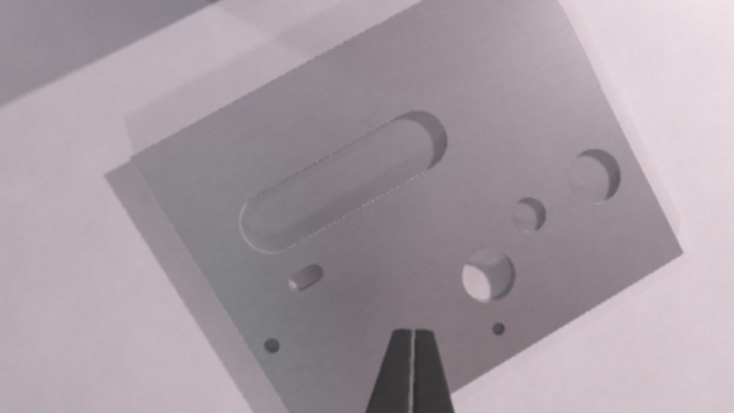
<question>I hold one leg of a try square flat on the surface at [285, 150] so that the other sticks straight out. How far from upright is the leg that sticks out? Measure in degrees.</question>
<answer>0°</answer>
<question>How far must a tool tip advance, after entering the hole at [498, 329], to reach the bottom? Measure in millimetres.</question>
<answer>6 millimeters</answer>
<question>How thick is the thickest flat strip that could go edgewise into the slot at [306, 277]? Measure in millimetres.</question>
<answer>9 millimeters</answer>
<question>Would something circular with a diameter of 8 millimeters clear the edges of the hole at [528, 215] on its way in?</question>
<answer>Yes</answer>
